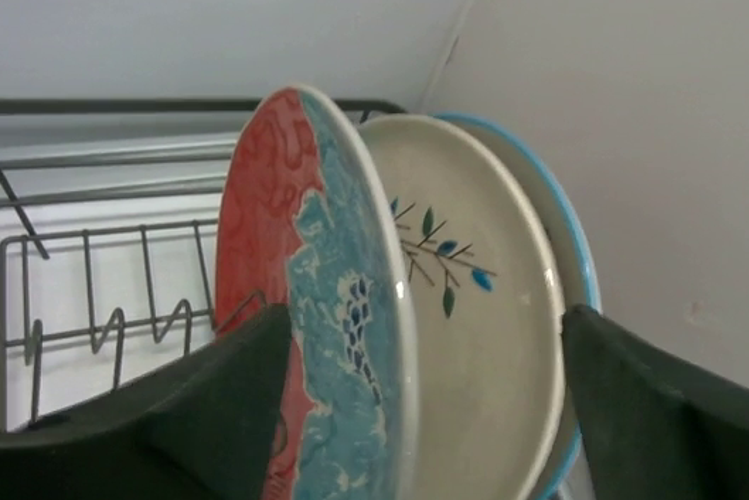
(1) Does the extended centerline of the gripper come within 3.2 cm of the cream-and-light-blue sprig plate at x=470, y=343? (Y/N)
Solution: N
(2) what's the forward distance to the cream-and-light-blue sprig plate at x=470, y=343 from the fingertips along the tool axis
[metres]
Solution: 0.037 m more.
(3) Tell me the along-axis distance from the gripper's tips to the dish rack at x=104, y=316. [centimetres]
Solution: Approx. 9.6 cm.
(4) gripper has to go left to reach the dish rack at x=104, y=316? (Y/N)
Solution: Y
